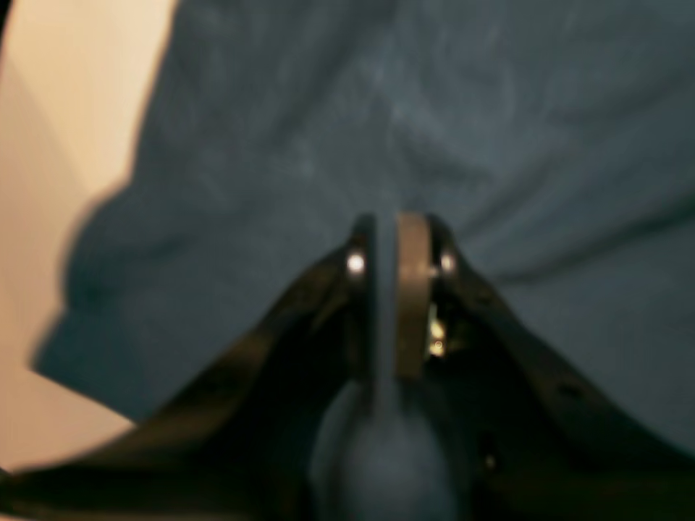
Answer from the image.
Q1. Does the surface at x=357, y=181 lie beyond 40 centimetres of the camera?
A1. No.

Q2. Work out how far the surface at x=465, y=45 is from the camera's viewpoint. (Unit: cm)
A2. 14.0 centimetres.

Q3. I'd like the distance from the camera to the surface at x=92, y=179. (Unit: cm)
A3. 19.3 centimetres.

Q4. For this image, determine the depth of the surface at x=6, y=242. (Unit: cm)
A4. 21.1 centimetres.

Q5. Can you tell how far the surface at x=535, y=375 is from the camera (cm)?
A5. 6.2 centimetres.

